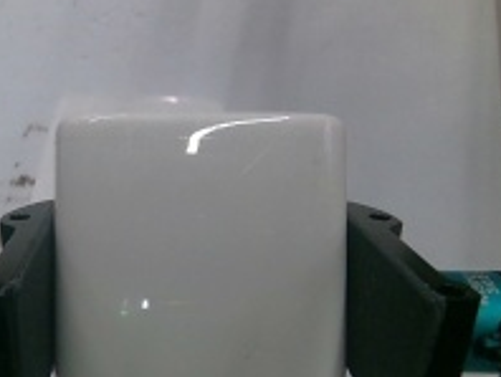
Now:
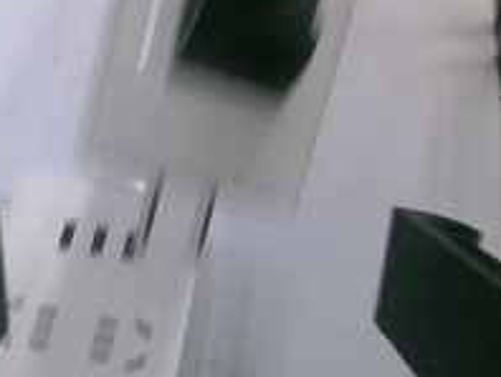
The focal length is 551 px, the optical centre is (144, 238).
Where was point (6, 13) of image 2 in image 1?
out of view
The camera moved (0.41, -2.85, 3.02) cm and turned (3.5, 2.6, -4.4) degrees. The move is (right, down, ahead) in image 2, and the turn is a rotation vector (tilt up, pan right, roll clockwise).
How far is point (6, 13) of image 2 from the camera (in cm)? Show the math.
In image 1: out of view, so can't triangulate
Estimated depth: about 33.7 cm
